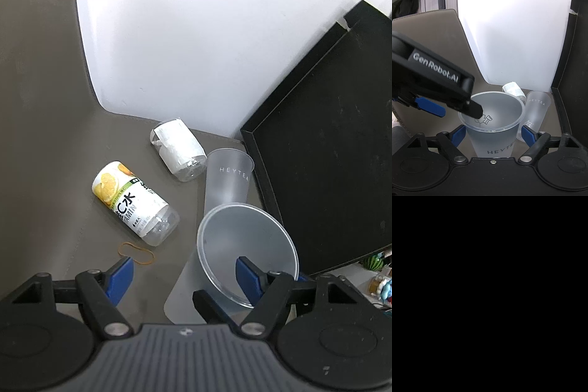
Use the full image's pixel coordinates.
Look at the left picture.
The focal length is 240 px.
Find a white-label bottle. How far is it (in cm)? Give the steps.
Location: (178, 149)
Edge pixels: (162, 123), (197, 176)
Span in the image = √((197 − 162)² + (176 − 123)²) = 64 px
Real span ≈ 11.2 cm
Distance = focal length × real span / span in the image = 240 × 11.2 / 64 = 42.0 cm
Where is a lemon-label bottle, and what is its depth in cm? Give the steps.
Location: (135, 203)
Edge pixels: (100, 172), (169, 234)
Span in the image = √((169 − 100)² + (234 − 172)²) = 93 px
Real span ≈ 13.3 cm
Distance = focal length × real span / span in the image = 240 × 13.3 / 93 = 34.3 cm
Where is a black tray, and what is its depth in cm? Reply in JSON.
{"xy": [345, 153], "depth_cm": 32.5}
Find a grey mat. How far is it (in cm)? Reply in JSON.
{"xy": [15, 153], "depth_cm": 21.4}
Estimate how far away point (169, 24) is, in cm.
33.9
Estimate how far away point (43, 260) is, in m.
0.279
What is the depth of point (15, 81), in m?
0.181
